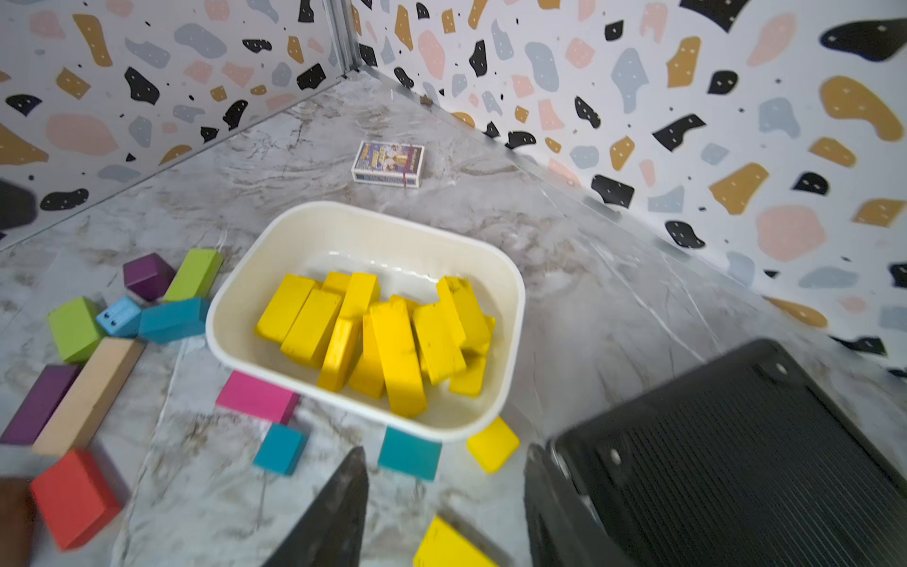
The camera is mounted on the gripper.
How much should the end effector move right or left, up or down, and forward or back to get to the small yellow cube @ column 445, row 550 in cm?
Answer: left 0.2 centimetres; down 16.7 centimetres; forward 5.8 centimetres
At what distance from the camera does the yellow building block @ column 294, row 290 appear in cm?
Answer: 29.7 centimetres
I need the approach-axis distance from the fingertips to the white tub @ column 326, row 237. Answer in cm.
Answer: 25.7 centimetres
What's the lateral misalignment of the yellow building block @ column 294, row 290 relative to the jaws in cm?
Answer: left 14.4 centimetres
Do we move right or left to line up with the white tub?
Answer: left
